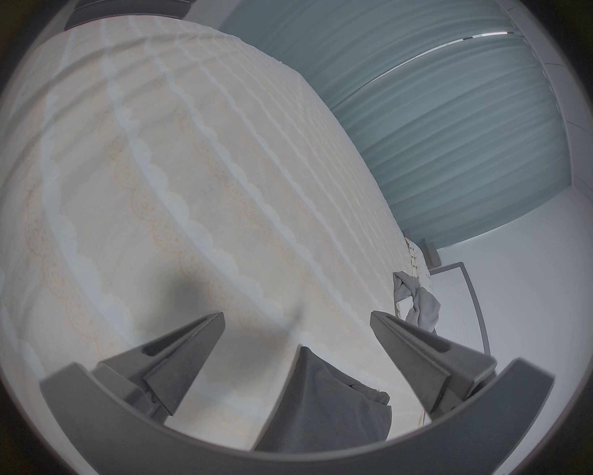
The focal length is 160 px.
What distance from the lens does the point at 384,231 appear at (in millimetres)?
596

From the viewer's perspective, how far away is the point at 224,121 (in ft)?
0.523

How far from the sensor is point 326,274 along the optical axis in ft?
0.678

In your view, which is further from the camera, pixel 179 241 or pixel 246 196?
pixel 246 196

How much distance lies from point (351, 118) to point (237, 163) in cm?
131.9

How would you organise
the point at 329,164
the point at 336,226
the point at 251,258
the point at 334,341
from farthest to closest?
the point at 329,164 → the point at 336,226 → the point at 334,341 → the point at 251,258

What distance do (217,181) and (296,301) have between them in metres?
0.137

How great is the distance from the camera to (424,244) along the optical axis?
141.1cm

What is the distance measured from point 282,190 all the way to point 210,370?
0.636 feet

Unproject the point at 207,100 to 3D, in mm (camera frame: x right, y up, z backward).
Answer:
(-111, 172, -147)

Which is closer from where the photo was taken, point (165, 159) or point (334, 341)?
point (165, 159)

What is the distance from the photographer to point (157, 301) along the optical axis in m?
0.075

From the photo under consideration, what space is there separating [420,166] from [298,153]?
4.402ft

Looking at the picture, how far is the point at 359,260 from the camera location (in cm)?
30.4

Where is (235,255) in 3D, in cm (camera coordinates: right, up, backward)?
(-4.9, -1.5, -12.6)

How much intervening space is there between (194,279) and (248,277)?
4.3 cm

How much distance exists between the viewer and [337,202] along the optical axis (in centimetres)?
31.4

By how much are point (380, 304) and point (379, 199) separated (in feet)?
2.147

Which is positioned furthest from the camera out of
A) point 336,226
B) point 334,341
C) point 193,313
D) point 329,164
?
point 329,164

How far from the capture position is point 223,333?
0.097 meters

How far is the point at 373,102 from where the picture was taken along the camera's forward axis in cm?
90.0

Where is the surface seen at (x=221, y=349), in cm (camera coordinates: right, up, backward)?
(-5.1, -7.8, -9.2)

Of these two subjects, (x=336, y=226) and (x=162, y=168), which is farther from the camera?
(x=336, y=226)
